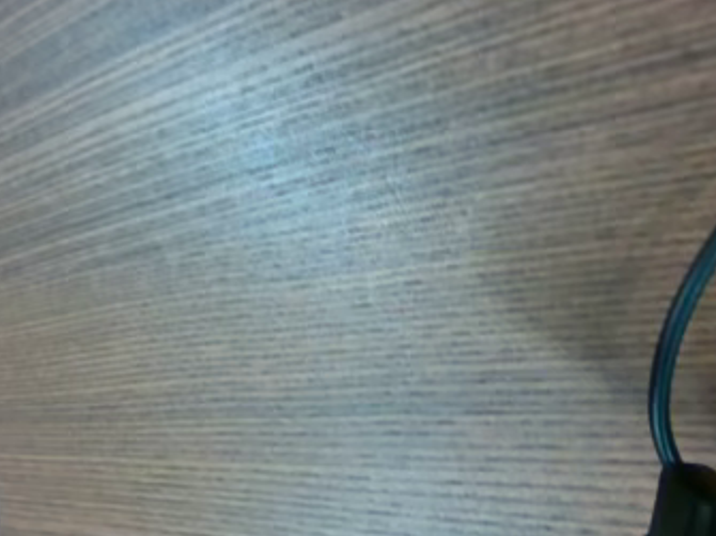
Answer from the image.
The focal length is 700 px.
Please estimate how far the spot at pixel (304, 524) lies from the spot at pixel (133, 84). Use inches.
Estimated: 4.9 in.
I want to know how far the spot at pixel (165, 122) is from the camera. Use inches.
The camera is 6.9 in from the spot at pixel (165, 122).
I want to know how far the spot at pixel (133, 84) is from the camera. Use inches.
Maybe 7.0 in.
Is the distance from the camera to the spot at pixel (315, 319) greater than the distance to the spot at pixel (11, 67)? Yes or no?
no
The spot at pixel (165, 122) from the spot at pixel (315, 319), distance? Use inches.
Around 2.5 in, point to point.
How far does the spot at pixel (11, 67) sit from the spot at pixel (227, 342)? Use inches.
4.2 in or so.
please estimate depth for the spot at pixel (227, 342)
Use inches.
7.2 in or so.
